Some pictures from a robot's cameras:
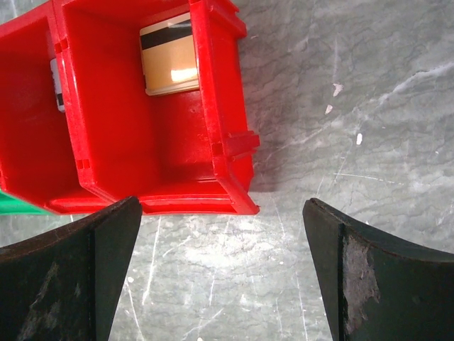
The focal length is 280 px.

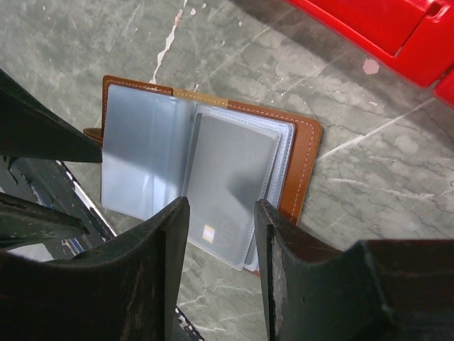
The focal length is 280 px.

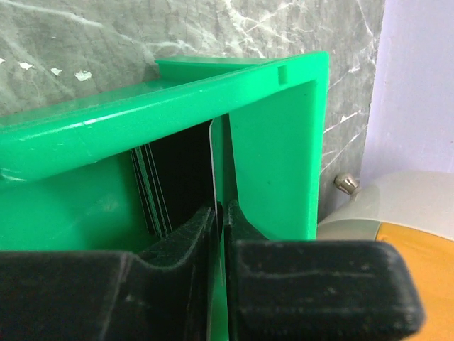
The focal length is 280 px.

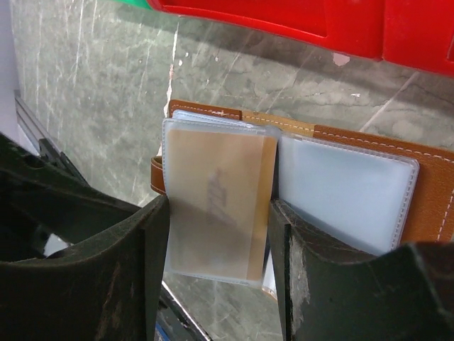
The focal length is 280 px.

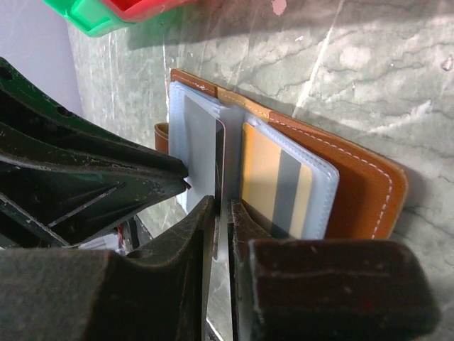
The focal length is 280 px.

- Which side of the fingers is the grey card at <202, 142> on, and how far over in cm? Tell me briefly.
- Approximately 1.4 cm to the left.
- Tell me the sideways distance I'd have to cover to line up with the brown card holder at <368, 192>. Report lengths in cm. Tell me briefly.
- My estimate is 4.6 cm to the right.
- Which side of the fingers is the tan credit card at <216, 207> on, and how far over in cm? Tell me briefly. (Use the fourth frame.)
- Around 0.5 cm to the left.
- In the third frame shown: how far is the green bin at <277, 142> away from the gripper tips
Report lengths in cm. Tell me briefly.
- That's about 4.0 cm.
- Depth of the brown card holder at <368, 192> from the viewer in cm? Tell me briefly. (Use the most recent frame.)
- Roughly 8.6 cm from the viewpoint.
